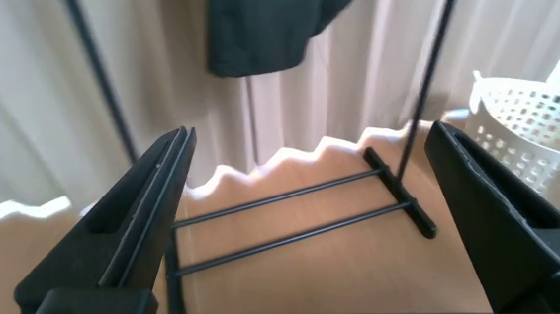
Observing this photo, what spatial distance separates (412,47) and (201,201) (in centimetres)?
90.0

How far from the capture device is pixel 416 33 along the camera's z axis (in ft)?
3.532

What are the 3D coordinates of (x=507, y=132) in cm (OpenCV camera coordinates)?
(60.3, -6.4, 85.1)

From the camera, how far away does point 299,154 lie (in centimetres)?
126.1

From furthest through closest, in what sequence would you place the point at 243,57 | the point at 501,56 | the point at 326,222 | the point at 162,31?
the point at 501,56
the point at 326,222
the point at 162,31
the point at 243,57

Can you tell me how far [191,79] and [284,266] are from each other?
59.7cm

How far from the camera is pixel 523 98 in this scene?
1.077 m

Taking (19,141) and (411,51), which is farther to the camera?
(411,51)

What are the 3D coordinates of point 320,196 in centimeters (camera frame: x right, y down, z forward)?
(13.8, 13.7, 113.0)

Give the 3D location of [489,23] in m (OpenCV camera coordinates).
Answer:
(0.749, -0.480, 1.137)

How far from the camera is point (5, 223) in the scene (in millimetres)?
1096

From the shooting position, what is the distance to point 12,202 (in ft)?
3.489

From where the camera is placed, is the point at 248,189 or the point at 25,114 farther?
the point at 248,189

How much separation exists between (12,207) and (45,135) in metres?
0.349

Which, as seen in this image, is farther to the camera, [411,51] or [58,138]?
[411,51]

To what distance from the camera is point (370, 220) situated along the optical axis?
1049 millimetres

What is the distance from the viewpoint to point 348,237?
39.69 inches

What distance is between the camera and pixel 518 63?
133.2 cm

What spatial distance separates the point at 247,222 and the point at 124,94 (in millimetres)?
527

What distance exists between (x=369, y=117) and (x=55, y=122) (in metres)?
1.038

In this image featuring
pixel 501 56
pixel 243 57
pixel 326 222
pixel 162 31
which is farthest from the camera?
pixel 501 56

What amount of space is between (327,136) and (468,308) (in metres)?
0.719

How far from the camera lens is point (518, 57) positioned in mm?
1309
